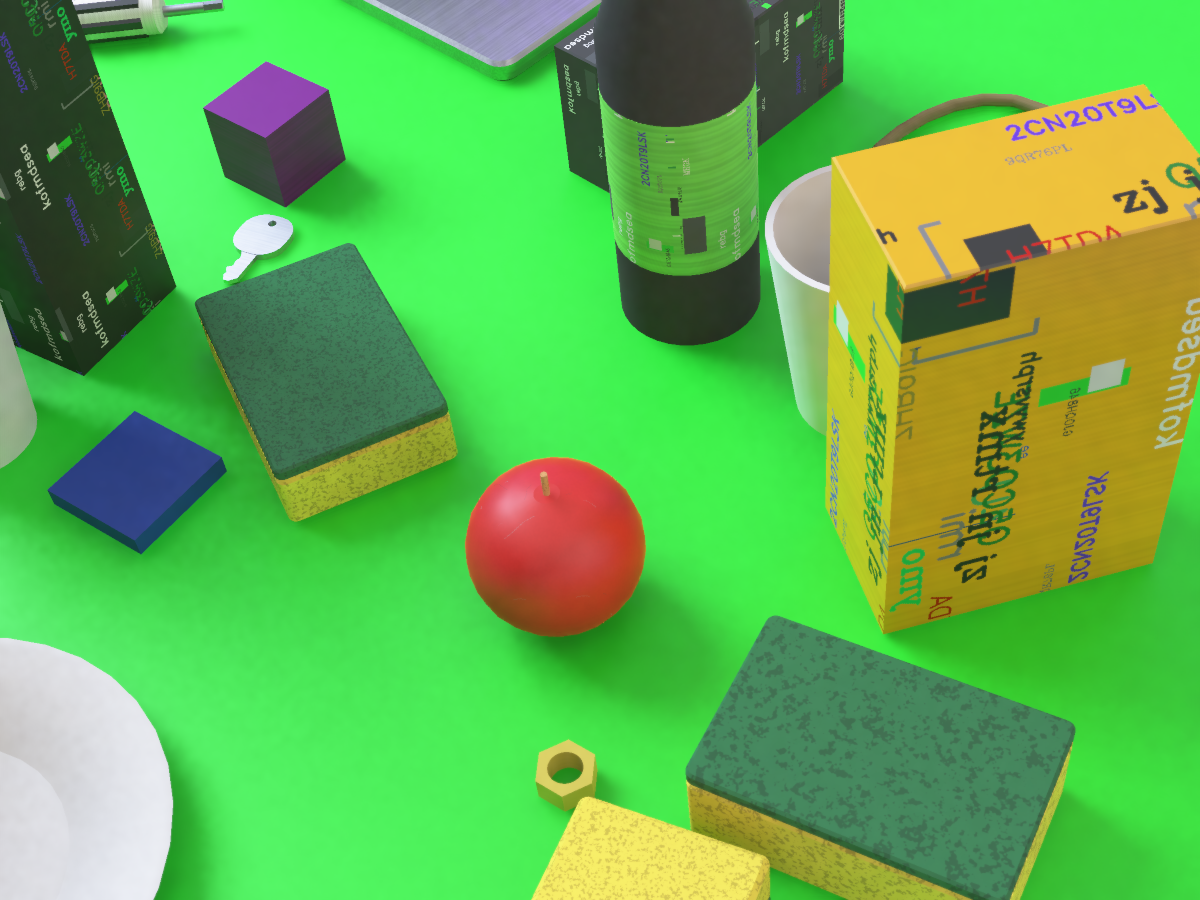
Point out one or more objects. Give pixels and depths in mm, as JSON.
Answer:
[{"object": "screwdriver", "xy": [133, 17], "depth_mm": 900}, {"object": "tile", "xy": [137, 481], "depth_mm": 698}]

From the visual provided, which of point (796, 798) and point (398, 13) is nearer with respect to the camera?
point (796, 798)

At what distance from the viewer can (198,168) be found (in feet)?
2.76

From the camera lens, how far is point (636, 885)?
54.2 cm

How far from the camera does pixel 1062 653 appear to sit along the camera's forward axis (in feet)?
2.03

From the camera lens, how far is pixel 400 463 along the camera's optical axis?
0.69 m

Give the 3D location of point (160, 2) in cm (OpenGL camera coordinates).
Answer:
(-22.7, 23.1, -90.5)

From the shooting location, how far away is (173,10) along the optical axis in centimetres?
90.7

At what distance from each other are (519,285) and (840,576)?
209 mm

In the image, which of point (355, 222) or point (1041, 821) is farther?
point (355, 222)

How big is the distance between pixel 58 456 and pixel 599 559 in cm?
25.5

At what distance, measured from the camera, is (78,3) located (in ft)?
2.96

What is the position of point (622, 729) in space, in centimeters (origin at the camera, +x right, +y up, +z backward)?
(0.8, -9.8, -61.3)

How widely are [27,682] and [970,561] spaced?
33.9cm

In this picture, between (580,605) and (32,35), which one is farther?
(32,35)

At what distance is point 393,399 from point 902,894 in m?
0.27

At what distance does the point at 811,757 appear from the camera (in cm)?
55.4

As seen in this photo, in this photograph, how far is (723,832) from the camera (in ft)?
1.87
